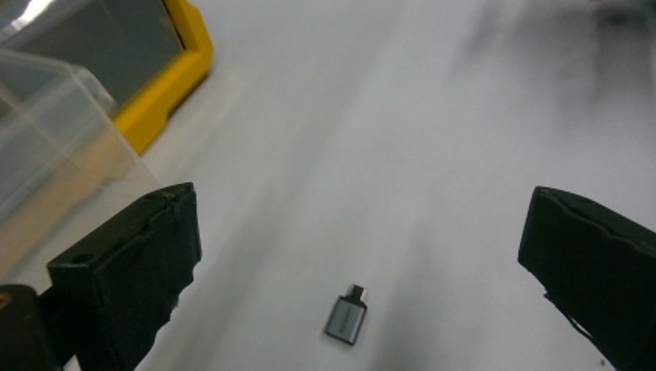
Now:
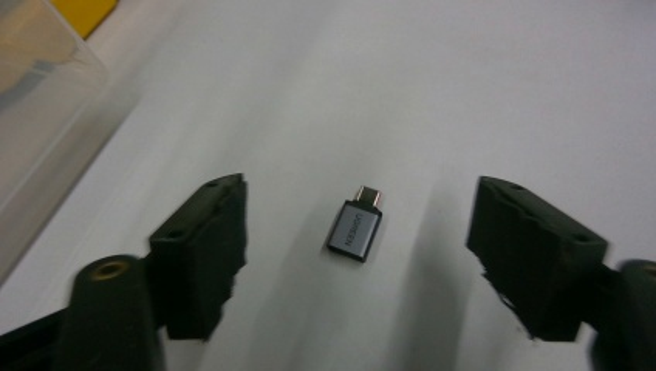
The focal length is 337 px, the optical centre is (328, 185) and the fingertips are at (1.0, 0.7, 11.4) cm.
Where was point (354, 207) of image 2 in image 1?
[346, 301]
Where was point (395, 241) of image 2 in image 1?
[378, 329]
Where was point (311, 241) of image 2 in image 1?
[313, 328]
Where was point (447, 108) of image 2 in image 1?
[419, 220]
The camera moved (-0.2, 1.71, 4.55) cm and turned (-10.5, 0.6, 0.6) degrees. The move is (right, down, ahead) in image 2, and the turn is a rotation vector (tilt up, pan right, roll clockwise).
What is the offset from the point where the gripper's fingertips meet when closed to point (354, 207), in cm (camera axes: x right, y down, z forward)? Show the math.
In image 1: (346, 301)
Lens distortion: small
Corrected for the turn = (346, 301) rotated by (10.5, -0.6, -0.6) degrees = (343, 235)
Disparity in y = 235 - 207 = 28 px
Pixels from centre = 235 - 185 = 50 px
Depth = (focal length · move down - pixels from centre · move ahead) / disparity = (337 · 1.71 - 50 · 4.55) / 28 = (576.27 - 227.5) / 28 = 348.77 / 28 = 12.5 cm
Right of the camera = (x - centre x) · depth / focal length = (354 - 328) · 12.5 / 337 = 1.0 cm
Down from the camera = (y - centre y) · depth / focal length = (207 - 185) · 12.5 / 337 = 0.8 cm
From the fingertips = (right, down, depth) - fingertips = (1.0, 0.8, 12.5) - (1.0, 0.7, 11.4) = (0.0, 0.1, 1.1) cm
Would the fingertips close on that exact spot? maybe
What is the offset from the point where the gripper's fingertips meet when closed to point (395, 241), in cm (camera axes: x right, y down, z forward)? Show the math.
In image 1: (378, 329)
Lens distortion: small
Corrected for the turn = (378, 329) rotated by (10.5, -0.6, -0.6) degrees = (373, 260)
Disparity in x = 373 - 395 = -22 px
Pixels from centre = 373 - 328 = 45 px
Depth = (focal length · move right - pixels from centre · move ahead) / disparity = (337 · (-0.2) - 45 · 4.55) / (-22) = (-67.4 - 204.75) / (-22) = -272.15 / (-22) = 12.4 cm
Right of the camera = (x - centre x) · depth / focal length = (395 - 328) · 12.4 / 337 = 2.5 cm
Down from the camera = (y - centre y) · depth / focal length = (241 - 185) · 12.4 / 337 = 2.1 cm
From the fingertips = (right, down, depth) - fingertips = (2.5, 2.1, 12.4) - (1.0, 0.7, 11.4) = (1.5, 1.4, 1.0) cm
Would the fingertips close on that exact spot? maybe
